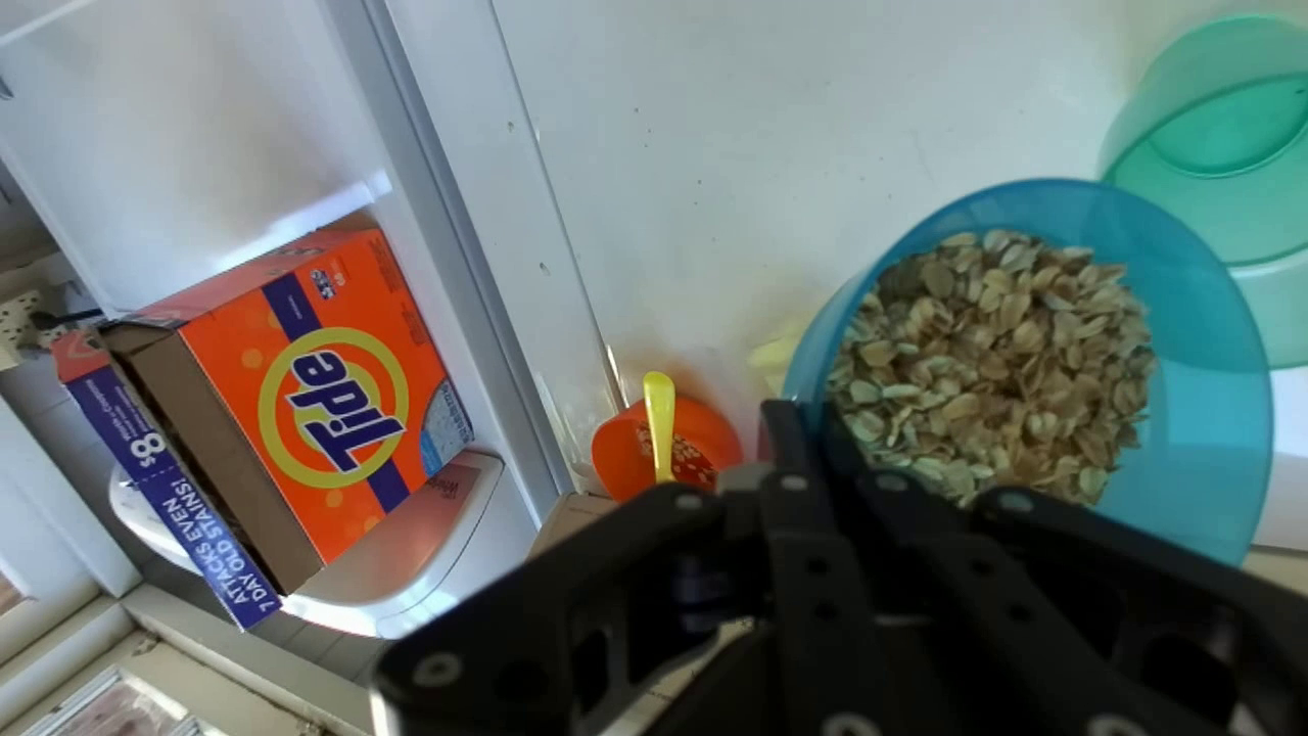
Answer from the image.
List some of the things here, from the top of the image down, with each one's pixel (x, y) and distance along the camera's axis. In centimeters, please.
green plastic cup: [1212, 134], 30.9 cm
rolled oats: [972, 364], 18.7 cm
yellow spoon: [659, 390], 47.8 cm
orange Tide box: [271, 410], 56.2 cm
orange cup: [705, 444], 50.6 cm

